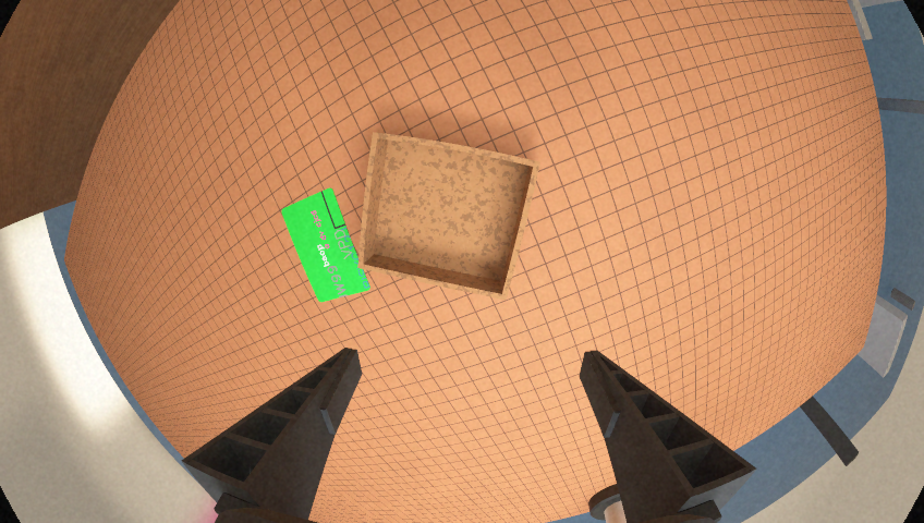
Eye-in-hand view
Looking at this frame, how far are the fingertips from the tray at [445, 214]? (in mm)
130 mm
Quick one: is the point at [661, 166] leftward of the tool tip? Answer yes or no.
No
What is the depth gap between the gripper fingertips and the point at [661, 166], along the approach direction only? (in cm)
11.8 cm
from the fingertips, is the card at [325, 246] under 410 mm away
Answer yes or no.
Yes
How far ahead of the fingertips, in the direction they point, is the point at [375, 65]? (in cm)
13.1 cm
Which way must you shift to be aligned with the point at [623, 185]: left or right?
Right
